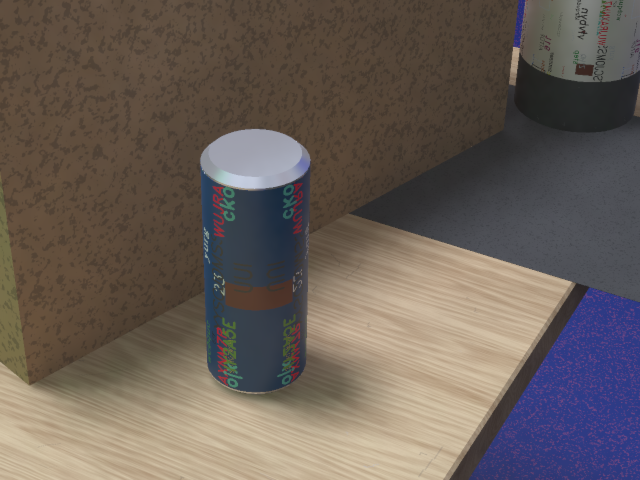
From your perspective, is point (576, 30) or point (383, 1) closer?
point (383, 1)

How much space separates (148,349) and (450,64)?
27.9 cm

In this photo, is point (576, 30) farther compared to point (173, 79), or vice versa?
point (576, 30)

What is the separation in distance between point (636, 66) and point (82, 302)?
1.437 ft

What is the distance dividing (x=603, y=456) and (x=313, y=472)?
37.94 inches

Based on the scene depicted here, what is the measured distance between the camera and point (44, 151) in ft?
2.042

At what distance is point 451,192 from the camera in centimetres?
84.9

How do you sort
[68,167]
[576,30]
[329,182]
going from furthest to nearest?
[576,30] → [329,182] → [68,167]

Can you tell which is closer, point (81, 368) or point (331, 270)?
point (81, 368)

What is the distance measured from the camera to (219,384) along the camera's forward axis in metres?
0.687

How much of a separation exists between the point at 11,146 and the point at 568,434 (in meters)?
1.084

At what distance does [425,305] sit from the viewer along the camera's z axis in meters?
0.748

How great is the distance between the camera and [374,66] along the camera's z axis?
0.781 m

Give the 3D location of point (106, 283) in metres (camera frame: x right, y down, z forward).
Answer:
(-0.114, 0.023, 0.692)

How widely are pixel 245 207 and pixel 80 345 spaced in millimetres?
147

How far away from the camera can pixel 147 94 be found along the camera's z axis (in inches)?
25.80

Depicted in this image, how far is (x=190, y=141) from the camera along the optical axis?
69.3cm

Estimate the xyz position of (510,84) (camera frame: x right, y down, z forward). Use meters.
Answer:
(0.143, -0.117, 0.977)

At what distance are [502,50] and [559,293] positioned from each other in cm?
19.7

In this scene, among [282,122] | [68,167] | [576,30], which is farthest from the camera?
[576,30]

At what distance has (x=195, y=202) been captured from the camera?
28.19 inches

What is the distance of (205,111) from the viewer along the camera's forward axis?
2.268ft

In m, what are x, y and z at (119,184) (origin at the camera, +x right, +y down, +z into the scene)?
(-0.103, -0.029, 0.668)
